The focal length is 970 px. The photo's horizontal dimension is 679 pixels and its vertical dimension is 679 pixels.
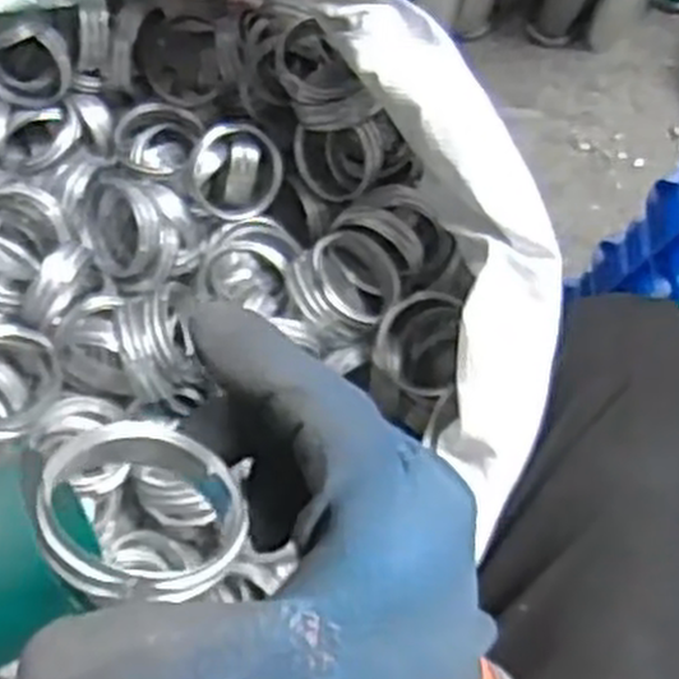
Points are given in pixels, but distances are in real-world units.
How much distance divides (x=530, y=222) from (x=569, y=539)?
6.01 inches

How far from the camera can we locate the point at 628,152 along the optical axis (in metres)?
0.975

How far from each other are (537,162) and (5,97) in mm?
574

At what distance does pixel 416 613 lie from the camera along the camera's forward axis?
25.7 cm

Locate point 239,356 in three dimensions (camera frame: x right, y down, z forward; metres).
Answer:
(-0.027, 0.004, 0.264)

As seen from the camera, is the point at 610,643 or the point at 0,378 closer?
the point at 610,643

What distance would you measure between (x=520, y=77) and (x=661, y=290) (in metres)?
0.423

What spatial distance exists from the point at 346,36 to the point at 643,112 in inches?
22.79

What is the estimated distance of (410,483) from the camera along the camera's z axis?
0.263 meters

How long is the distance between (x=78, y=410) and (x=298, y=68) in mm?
252

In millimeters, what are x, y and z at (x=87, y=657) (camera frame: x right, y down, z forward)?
(-59, 74, 228)

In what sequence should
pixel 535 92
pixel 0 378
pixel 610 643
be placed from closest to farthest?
1. pixel 610 643
2. pixel 0 378
3. pixel 535 92

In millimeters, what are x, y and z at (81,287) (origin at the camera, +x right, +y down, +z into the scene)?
(-158, -32, 589)

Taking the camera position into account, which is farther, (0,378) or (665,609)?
(0,378)

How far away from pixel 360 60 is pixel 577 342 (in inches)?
7.06

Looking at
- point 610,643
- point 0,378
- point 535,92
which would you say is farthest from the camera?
point 535,92

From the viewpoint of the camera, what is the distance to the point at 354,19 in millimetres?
486

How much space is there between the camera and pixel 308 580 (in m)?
0.257

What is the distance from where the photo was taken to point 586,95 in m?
0.990

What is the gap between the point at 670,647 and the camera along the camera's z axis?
0.462 metres

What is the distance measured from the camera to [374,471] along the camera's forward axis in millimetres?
255

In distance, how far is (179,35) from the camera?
61.3 cm
